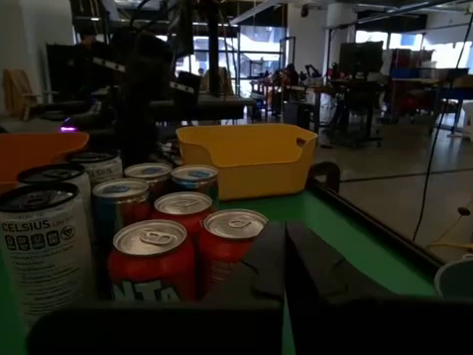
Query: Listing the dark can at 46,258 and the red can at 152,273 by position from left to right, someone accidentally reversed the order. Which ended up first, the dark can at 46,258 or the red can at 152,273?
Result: the red can
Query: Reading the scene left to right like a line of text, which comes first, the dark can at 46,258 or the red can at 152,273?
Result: the dark can
